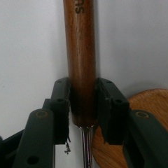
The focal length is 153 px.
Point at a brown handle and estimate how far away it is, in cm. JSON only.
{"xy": [80, 52], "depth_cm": 8.1}
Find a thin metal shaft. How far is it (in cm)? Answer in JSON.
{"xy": [87, 147], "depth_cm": 9.7}
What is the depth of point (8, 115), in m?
0.121
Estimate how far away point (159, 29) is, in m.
0.101
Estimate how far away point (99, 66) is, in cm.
10.8
